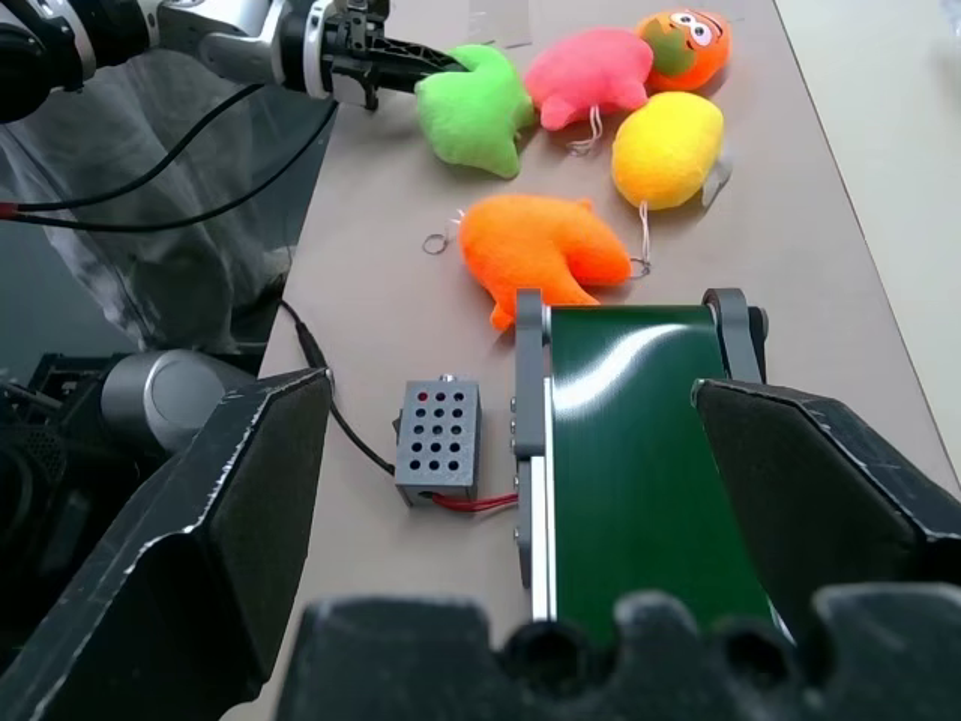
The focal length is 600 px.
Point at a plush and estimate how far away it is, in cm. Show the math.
Position in the image: (521, 241)
Edge pixels: (470, 271), (612, 231)
Size in the image = √((612 − 470)² + (271 − 231)²) = 148 px
Actual size ≈ 9.1 cm
Depth = focal length × actual size ÷ size in the image = 600 × 9.1 ÷ 148 = 36.9 cm
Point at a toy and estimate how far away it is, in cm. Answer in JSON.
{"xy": [688, 41], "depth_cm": 44.9}
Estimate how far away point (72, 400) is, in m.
0.42
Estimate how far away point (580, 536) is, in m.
0.23
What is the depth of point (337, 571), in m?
0.30
